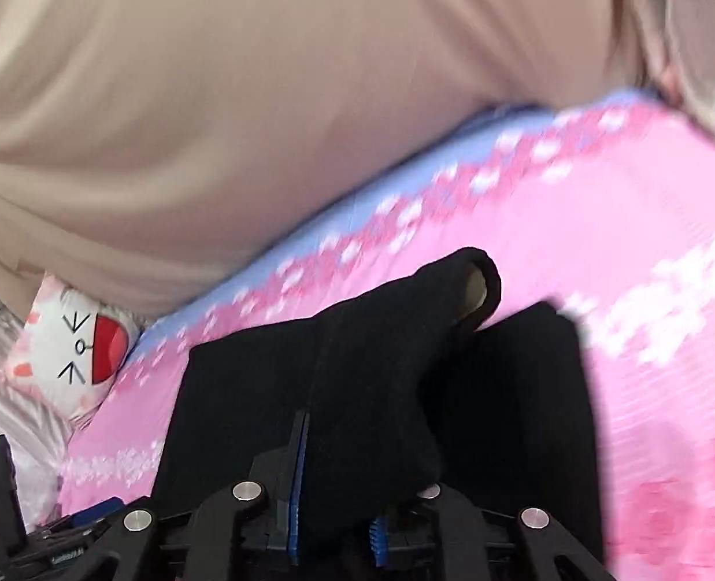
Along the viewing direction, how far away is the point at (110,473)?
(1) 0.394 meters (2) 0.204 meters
(1) 0.394 meters
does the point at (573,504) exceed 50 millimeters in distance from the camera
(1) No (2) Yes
(2) Yes
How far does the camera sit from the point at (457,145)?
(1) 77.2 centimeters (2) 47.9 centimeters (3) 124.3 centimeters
(2) 47.9 centimeters
